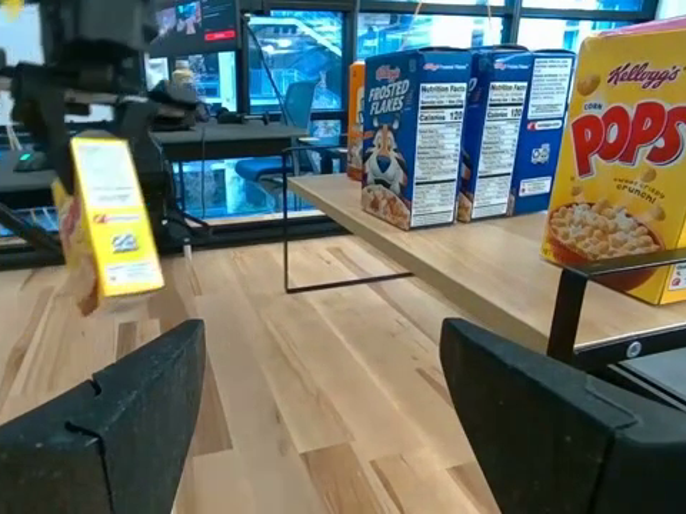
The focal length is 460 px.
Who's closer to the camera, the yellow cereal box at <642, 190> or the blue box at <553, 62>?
the yellow cereal box
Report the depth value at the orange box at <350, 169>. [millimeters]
roughly 521 millimeters
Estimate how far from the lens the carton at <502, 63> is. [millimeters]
roughly 314 millimeters
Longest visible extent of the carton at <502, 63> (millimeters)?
roughly 118 millimeters
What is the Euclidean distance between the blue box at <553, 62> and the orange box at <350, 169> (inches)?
roughly 9.0 inches
